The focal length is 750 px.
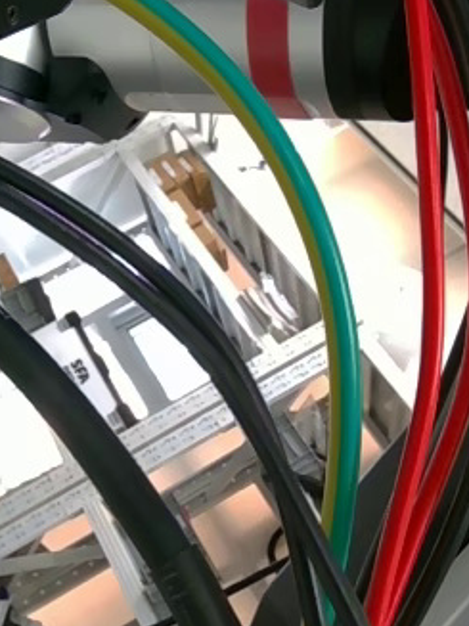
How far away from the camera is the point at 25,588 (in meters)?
2.88

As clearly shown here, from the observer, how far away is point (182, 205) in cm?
397.2

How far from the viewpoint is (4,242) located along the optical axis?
3.37m

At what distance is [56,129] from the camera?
1.355 feet

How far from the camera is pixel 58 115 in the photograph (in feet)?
1.30

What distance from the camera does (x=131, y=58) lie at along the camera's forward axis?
37.9 cm

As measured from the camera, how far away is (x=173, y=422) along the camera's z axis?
9.416 ft
